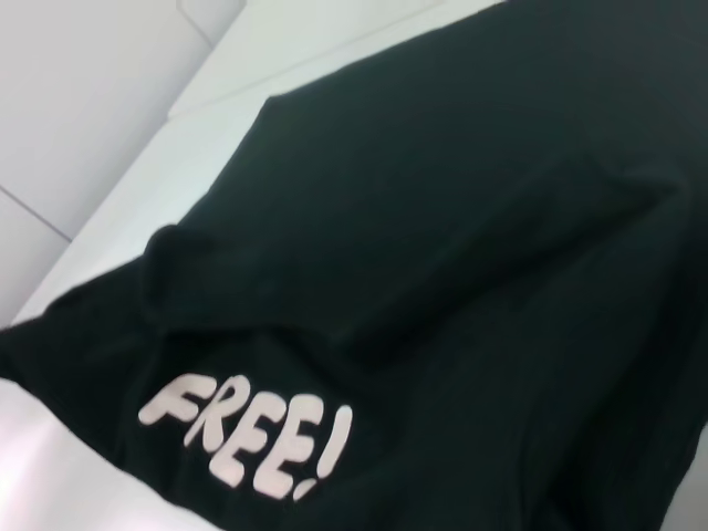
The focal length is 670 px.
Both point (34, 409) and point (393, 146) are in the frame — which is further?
point (34, 409)

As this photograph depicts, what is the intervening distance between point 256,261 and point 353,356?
171 mm

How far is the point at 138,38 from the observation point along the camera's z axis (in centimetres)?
102.4

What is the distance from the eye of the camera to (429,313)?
1.146 feet

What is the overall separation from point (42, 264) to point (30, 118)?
201 mm

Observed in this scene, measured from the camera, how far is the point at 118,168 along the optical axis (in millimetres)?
1011

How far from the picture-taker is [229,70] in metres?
0.94

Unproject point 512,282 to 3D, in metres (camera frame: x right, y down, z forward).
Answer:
(0.075, 0.008, 0.332)

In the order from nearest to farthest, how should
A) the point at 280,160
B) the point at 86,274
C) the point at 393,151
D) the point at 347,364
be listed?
the point at 347,364, the point at 393,151, the point at 280,160, the point at 86,274

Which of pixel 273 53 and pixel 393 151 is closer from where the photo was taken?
pixel 393 151

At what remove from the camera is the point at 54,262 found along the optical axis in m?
0.96

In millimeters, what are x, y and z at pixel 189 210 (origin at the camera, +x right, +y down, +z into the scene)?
(-168, -56, 660)

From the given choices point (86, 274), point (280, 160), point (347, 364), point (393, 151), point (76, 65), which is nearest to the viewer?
point (347, 364)

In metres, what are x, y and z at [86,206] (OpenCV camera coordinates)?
(-0.399, -0.089, 0.983)

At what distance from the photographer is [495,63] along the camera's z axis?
1.566 feet

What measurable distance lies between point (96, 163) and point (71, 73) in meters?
0.13

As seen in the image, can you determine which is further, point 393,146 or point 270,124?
point 270,124

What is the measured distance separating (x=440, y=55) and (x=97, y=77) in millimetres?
642

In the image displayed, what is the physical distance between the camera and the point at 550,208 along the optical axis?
1.120 feet

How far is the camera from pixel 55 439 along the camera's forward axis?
56.8cm

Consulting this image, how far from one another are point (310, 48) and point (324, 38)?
0.02 metres

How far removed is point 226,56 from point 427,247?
0.72 m

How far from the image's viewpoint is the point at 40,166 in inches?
36.98
